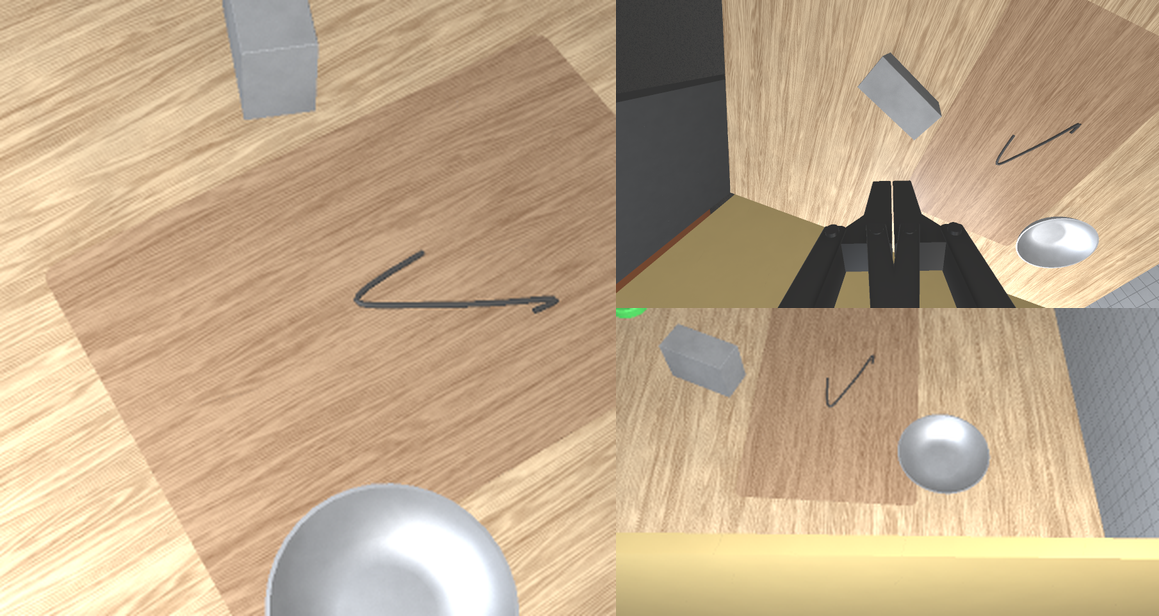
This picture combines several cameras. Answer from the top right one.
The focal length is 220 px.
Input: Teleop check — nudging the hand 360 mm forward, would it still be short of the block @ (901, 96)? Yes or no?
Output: no
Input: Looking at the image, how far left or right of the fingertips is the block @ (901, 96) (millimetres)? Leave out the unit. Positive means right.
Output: 18
